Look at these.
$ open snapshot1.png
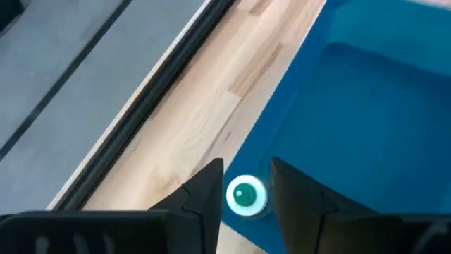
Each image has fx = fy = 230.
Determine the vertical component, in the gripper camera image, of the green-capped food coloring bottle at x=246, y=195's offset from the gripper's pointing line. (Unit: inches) down by 1.5
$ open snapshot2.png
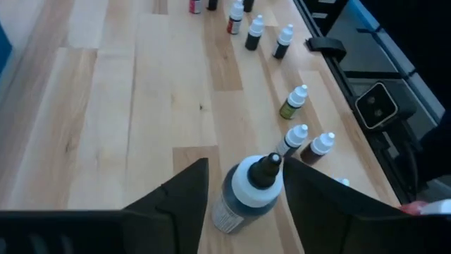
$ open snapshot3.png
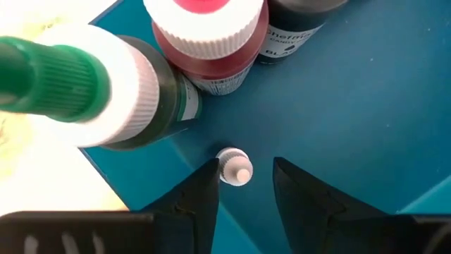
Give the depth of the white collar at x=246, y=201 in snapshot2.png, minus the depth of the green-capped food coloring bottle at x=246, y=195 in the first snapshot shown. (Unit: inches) -0.9
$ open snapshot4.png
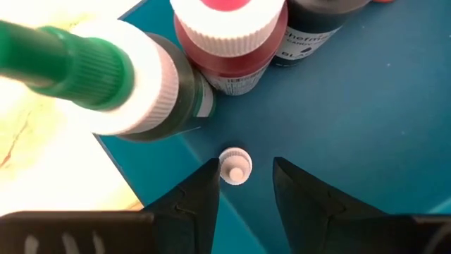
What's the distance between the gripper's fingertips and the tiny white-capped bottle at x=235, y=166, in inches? 0.6
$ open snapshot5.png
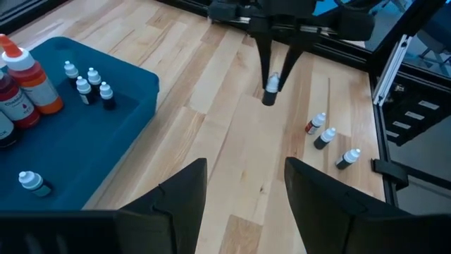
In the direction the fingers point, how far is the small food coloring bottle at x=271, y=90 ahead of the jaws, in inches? 8.3
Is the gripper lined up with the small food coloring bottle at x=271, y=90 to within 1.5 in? no
